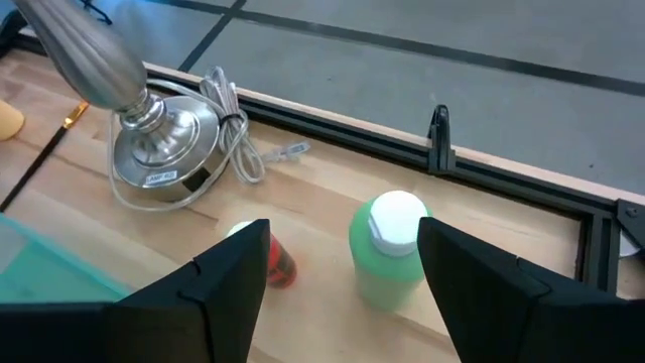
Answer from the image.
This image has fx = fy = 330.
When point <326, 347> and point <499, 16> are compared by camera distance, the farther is point <499, 16>.
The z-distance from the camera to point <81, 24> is 0.24 meters.
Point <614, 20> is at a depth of 1.51 meters.
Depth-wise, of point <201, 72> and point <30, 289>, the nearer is point <30, 289>.
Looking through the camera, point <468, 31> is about 1.62 meters away.
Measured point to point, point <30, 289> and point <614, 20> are 2.23 meters apart.
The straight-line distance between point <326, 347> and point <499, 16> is 1.90 meters.
